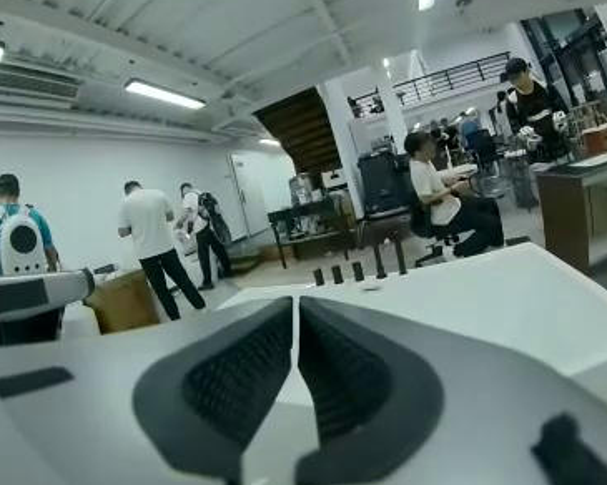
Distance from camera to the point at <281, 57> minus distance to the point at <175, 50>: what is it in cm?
44 cm more distance.
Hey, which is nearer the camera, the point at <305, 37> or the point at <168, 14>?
Should be the point at <168, 14>.
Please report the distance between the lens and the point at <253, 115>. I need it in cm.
I'd estimate 449 cm.
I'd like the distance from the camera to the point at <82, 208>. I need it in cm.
267 cm.
